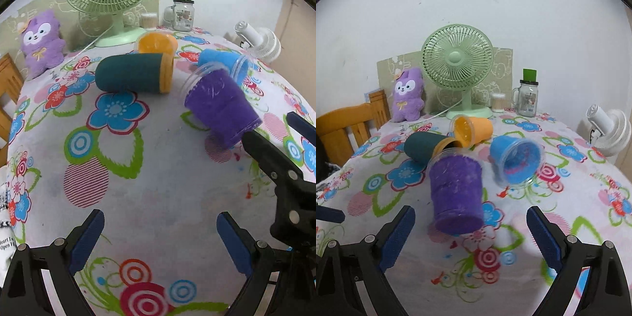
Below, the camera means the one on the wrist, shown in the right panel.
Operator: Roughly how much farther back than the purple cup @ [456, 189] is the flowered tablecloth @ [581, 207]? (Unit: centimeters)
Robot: Around 3.3 centimeters.
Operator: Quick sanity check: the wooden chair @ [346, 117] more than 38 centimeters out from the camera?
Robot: Yes.
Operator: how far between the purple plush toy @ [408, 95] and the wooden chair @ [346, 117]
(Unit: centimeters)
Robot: Around 39.5 centimeters.
